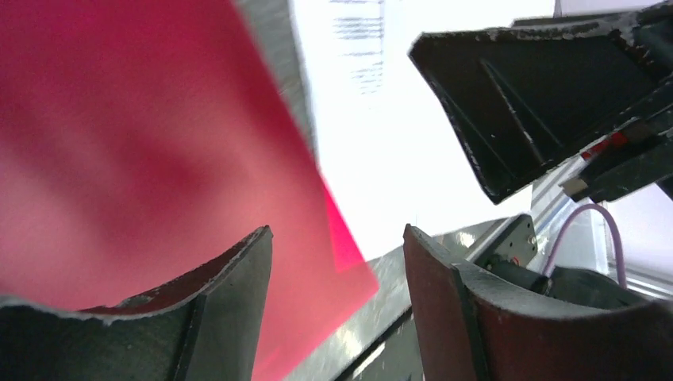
> In this picture, how far from the camera is the folder at 143,143? Use cm. Roughly is fine. Tell me briefly.
21 cm.
> Given 15 cm, is the files at 381,119 nearer the camera than that? Yes or no?
no
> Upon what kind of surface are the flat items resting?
A shiny grey surface.
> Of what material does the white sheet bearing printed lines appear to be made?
Paper.
> How far does the folder at 143,143 sit from the files at 381,119? Use cm. Roughly is fine. Answer in a sentence.
That's roughly 18 cm.
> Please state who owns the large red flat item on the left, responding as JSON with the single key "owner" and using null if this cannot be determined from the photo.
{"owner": null}
